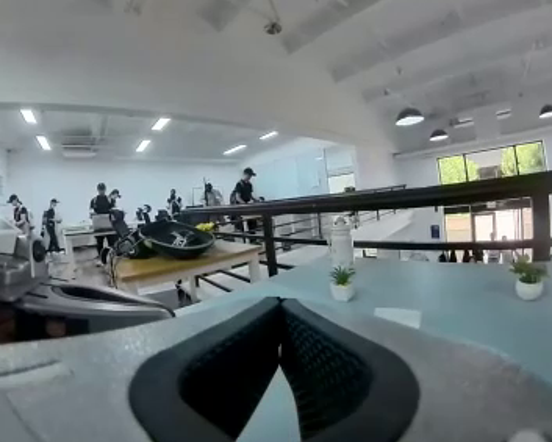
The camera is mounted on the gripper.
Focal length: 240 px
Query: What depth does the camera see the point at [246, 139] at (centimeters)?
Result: The point at [246, 139] sits about 531.7 centimeters away.
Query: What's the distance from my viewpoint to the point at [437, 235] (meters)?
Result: 5.605 meters from the camera.
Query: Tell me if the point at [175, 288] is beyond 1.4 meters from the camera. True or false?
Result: true
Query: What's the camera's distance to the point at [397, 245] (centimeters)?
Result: It's 96.1 centimeters away.
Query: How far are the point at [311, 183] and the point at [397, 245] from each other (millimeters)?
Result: roughly 4374 millimeters
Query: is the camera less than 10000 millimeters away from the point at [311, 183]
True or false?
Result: true
